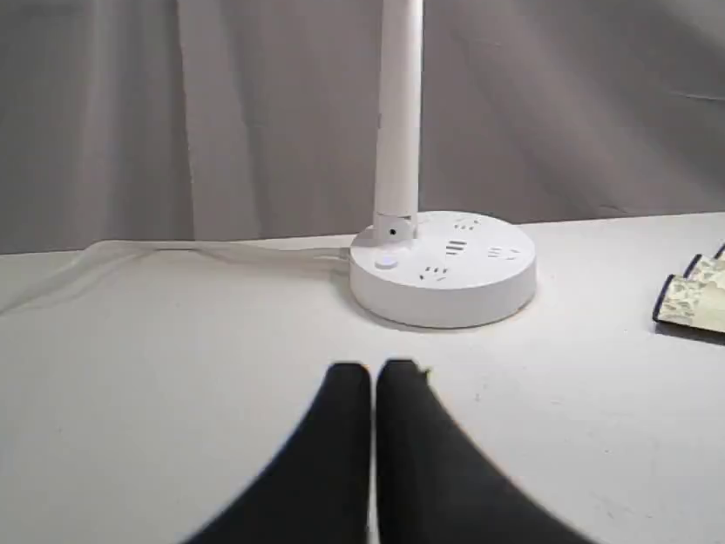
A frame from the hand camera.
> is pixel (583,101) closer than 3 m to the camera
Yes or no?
yes
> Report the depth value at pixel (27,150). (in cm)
139.0
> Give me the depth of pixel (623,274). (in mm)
631
